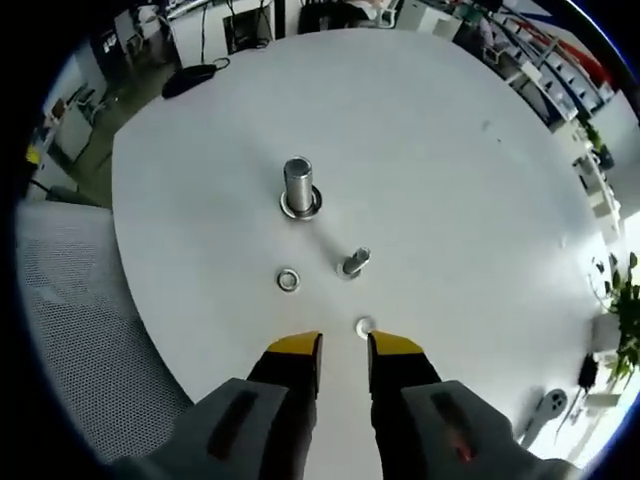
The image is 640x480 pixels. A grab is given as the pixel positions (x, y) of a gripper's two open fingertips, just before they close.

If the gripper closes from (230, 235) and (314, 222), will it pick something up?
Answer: No

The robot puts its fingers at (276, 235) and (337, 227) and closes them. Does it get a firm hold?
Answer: No

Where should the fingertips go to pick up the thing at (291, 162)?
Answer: [[273, 168], [335, 208]]

